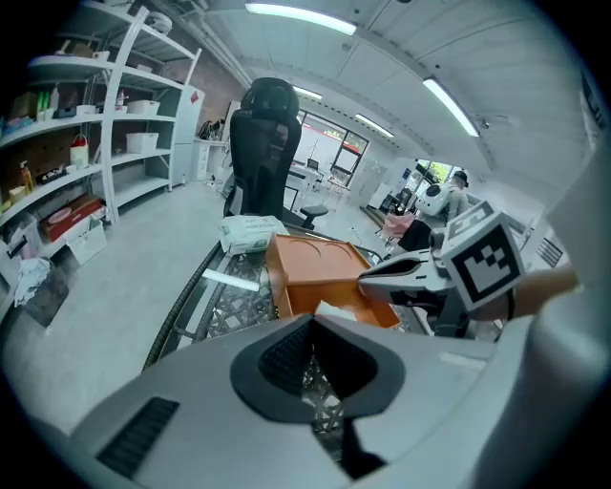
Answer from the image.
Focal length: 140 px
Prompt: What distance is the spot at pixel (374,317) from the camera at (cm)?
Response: 31.8

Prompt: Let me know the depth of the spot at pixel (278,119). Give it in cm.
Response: 43.2

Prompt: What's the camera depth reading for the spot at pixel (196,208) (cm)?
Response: 157.7

